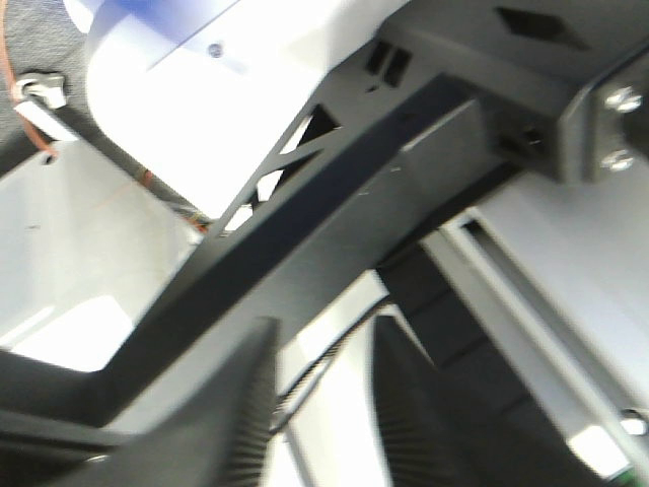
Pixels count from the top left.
**Estimate the camera's range to point (x=213, y=442). Measure in mm.**
about 69 millimetres

**Tell me how far into the scene point (x=565, y=16) sits, measured from the camera. Measure in mm.**
about 190 millimetres

**Distance of point (x=149, y=139) from the lens, in mm?**
about 354 millimetres

**Between point (x=565, y=16) and point (x=213, y=442), what's the distance, in mm?**
about 193 millimetres

**Estimate the camera's range to point (x=407, y=149). Measure in mm.**
about 214 millimetres

**Can you see whether point (x=149, y=377) or point (x=547, y=29) is farther from the camera?**
point (x=149, y=377)

